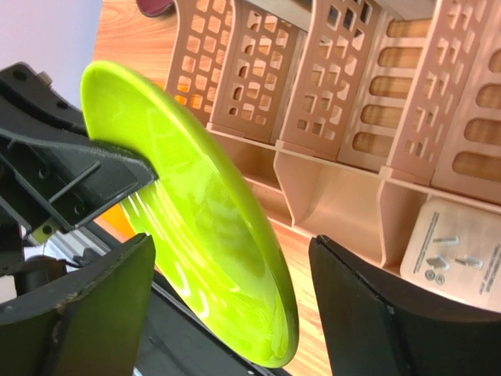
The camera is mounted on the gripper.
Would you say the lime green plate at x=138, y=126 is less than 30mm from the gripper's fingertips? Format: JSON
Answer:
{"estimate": false}
